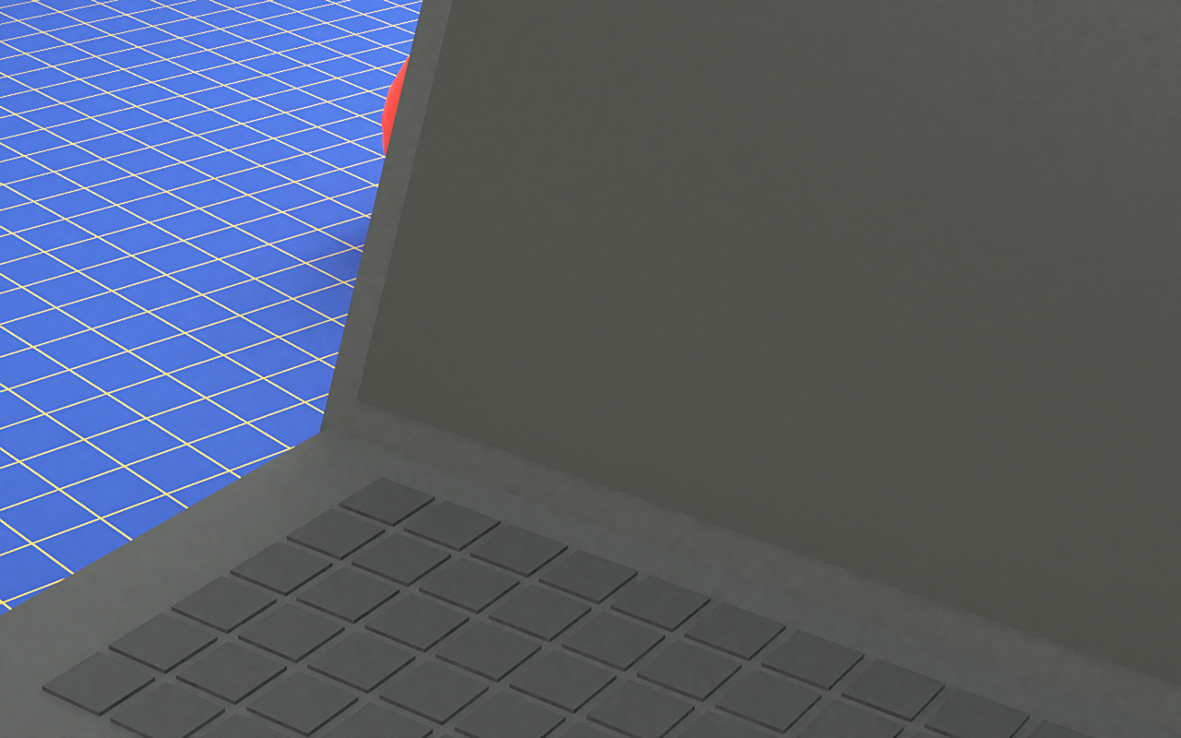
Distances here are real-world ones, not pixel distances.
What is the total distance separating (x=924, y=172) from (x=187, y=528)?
0.608 feet

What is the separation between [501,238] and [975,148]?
0.395ft

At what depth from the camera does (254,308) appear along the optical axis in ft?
2.19

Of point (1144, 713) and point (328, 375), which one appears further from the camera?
point (328, 375)

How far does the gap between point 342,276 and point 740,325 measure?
0.668 feet

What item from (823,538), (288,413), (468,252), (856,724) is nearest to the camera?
(856,724)

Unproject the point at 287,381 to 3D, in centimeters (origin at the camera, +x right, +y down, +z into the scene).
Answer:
(-8.2, 0.3, 62.7)

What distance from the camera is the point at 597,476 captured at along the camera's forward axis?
0.54m

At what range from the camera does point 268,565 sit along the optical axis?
0.52 meters

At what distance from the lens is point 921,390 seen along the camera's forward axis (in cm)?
49.8

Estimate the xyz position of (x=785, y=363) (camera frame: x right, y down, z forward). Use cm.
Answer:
(4.3, -0.1, 51.4)

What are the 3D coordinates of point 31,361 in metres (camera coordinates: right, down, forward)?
(-0.153, -0.002, 0.633)

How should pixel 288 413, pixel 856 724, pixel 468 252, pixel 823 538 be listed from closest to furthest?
pixel 856 724, pixel 823 538, pixel 468 252, pixel 288 413

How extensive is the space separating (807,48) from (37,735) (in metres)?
0.22

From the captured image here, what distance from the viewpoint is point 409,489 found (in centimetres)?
54.8

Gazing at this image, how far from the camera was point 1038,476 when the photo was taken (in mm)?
484

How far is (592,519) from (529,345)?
4.4 cm

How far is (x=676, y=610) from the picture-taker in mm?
503

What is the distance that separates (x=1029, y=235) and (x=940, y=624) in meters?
0.09

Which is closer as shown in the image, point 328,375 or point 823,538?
point 823,538

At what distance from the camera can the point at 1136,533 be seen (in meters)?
0.47

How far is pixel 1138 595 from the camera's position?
47.3 cm
